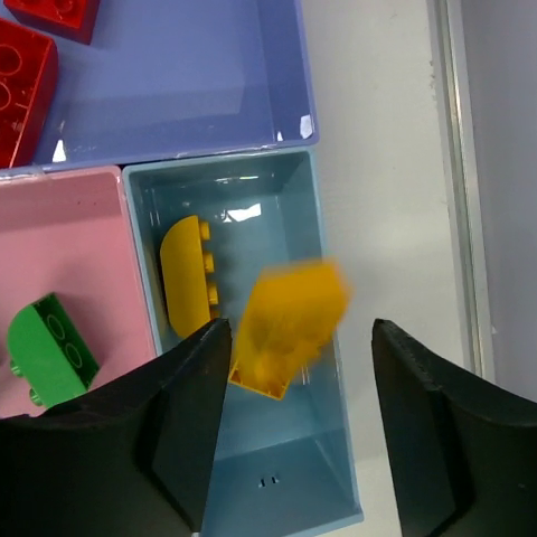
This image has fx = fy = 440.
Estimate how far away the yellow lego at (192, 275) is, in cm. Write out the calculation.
Actual span ~ 2.2 cm
Edges: (164, 279), (210, 274)
Apparent span = sqrt((210 - 164)**2 + (279 - 274)**2) = 46 px
Depth = focal length * actual span / apparent span = 440 * 2.2 / 46 = 21.0 cm
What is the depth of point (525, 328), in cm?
30.4
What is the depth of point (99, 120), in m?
0.218
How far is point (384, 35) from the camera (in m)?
0.253
